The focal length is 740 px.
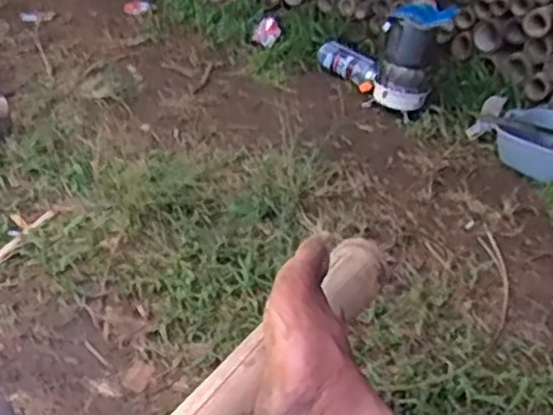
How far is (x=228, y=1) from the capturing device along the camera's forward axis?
230.4 centimetres

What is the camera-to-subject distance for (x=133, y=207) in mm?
1297

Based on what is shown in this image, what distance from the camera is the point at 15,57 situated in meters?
1.94

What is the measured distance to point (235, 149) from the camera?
1.56m

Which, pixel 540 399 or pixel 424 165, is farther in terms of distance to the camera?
pixel 424 165

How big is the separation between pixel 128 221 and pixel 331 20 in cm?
105.0

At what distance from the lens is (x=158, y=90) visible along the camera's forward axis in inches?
71.94

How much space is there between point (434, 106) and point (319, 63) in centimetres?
38.1

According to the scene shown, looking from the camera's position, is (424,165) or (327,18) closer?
(424,165)

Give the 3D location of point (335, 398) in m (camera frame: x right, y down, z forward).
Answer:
(0.054, 0.178, 0.688)

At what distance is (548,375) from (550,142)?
631mm

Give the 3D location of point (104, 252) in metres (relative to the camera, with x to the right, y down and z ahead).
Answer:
(-0.292, 0.076, 1.235)

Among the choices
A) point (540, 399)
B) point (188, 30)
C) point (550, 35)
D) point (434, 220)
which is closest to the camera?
point (540, 399)

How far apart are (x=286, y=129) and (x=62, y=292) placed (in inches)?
25.19

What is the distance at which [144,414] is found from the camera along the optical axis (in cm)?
96.0

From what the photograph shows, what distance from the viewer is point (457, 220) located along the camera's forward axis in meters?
1.42

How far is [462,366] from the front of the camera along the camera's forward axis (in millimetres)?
1106

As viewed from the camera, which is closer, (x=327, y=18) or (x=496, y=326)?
(x=496, y=326)

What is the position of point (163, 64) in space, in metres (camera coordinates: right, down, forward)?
(-0.298, -0.376, 1.951)

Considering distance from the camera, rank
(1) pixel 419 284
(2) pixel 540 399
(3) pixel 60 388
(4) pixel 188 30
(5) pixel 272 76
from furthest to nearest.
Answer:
(4) pixel 188 30 → (5) pixel 272 76 → (1) pixel 419 284 → (2) pixel 540 399 → (3) pixel 60 388

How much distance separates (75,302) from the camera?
3.697 feet

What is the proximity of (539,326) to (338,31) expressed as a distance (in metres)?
1.15

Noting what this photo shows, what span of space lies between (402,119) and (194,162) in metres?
0.53
